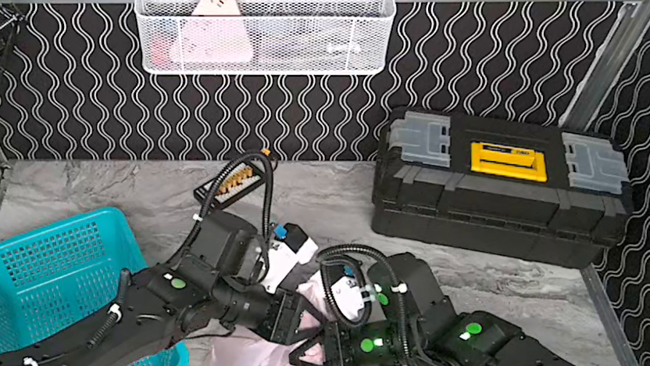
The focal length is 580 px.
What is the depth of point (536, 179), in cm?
96.3
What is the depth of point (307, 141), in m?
1.24
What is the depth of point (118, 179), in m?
1.20
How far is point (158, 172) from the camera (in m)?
1.22
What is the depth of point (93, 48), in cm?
106.7
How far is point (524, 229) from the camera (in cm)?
99.2
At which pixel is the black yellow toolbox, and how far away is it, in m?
(573, 185), 0.955 m
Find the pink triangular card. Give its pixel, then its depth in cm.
(198, 40), 88.9 cm
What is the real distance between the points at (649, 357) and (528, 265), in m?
0.23
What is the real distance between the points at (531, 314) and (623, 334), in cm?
18.0
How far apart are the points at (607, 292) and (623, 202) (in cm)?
23.5
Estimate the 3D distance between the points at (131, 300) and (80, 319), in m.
0.06
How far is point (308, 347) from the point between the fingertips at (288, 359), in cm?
3.9
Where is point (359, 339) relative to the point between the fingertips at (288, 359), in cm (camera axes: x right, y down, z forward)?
7.8, -4.3, -8.2
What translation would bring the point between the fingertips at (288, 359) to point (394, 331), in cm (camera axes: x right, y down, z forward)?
11.3, -5.6, -10.6
